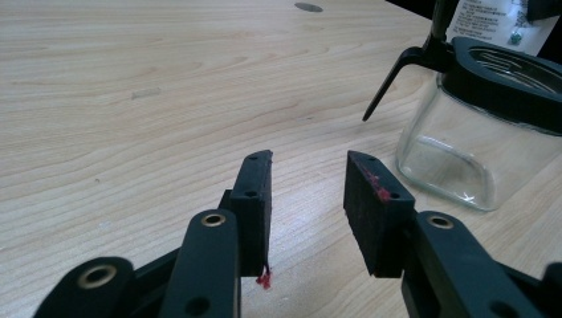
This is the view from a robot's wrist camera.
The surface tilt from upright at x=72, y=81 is 90 degrees.
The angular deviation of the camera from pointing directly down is 48 degrees.
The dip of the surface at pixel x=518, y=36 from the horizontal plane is 73 degrees.
